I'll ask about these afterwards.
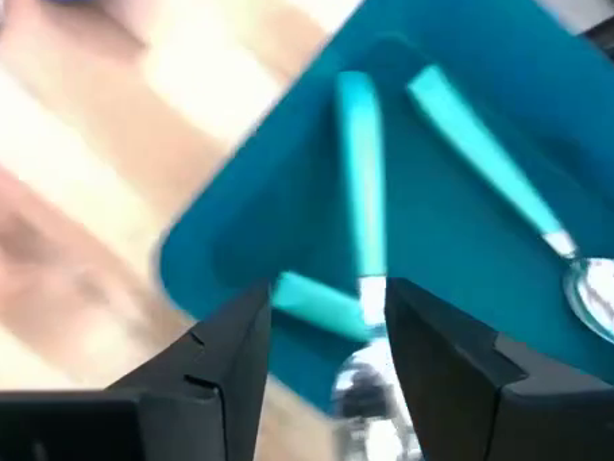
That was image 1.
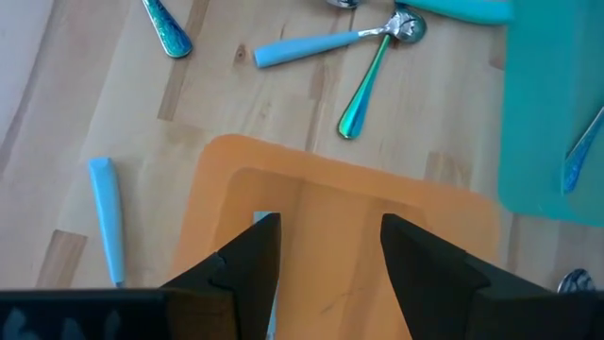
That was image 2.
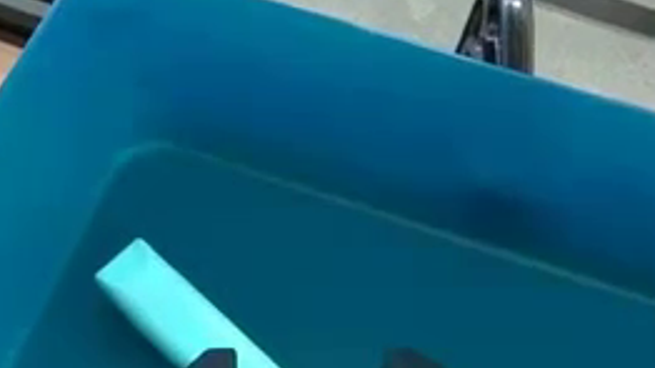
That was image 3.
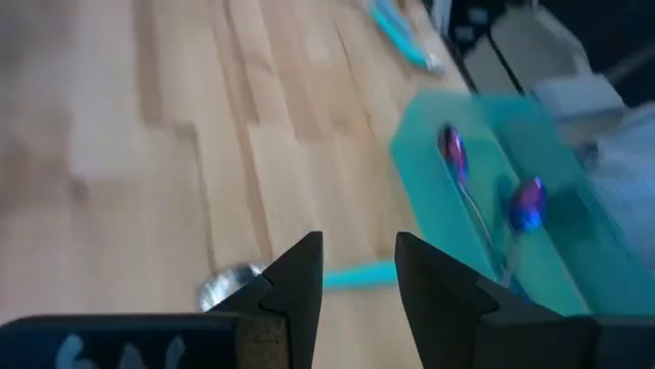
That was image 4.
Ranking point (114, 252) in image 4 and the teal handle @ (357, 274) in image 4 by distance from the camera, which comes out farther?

The teal handle @ (357, 274) in image 4

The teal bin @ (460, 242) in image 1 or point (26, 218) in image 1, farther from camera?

The teal bin @ (460, 242) in image 1

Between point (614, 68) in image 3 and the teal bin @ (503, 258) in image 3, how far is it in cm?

~130.5 cm

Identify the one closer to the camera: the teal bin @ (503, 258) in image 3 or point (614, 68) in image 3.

The teal bin @ (503, 258) in image 3

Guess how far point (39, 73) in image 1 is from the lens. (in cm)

~21.1 cm

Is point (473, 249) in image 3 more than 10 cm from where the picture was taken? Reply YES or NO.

YES

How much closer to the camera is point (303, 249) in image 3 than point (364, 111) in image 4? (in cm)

11.8 cm

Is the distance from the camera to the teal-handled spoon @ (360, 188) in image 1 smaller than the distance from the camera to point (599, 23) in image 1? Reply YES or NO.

YES

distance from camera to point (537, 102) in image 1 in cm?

~22.6 cm

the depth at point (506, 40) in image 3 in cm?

~25.5 cm

